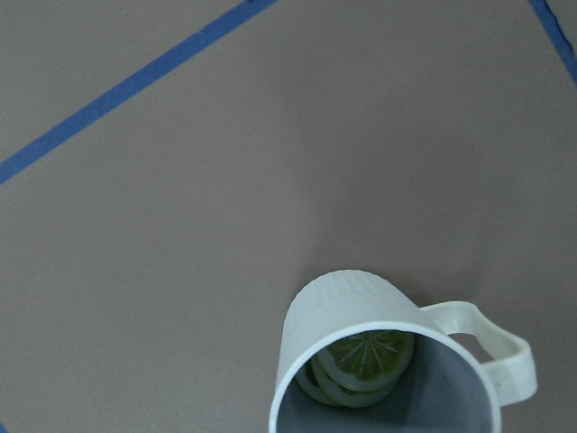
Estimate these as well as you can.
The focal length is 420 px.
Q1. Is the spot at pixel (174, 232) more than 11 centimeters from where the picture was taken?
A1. yes

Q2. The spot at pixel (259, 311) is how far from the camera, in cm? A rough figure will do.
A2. around 25 centimeters

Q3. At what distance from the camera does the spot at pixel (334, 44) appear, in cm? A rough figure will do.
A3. around 23 centimeters

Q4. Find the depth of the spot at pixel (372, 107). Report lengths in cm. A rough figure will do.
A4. around 23 centimeters

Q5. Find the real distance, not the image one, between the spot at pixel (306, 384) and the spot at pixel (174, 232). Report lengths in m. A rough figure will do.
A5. around 0.11 meters

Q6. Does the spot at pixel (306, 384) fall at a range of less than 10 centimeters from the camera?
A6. no

